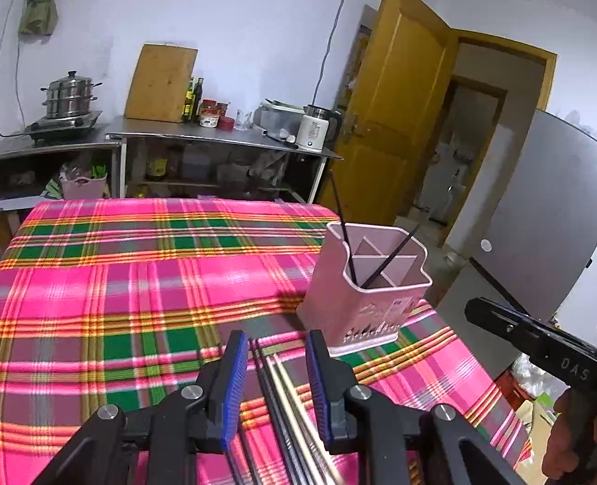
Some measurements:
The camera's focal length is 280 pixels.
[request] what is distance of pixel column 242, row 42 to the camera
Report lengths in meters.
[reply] Approximately 1.32m
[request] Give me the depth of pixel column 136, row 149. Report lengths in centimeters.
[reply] Approximately 125cm
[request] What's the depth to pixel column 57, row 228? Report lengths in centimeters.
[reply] Approximately 38cm
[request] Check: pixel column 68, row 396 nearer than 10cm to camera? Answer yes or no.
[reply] No
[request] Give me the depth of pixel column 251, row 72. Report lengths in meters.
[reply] Approximately 1.45m
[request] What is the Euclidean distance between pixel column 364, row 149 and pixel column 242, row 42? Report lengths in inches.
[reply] Approximately 39in
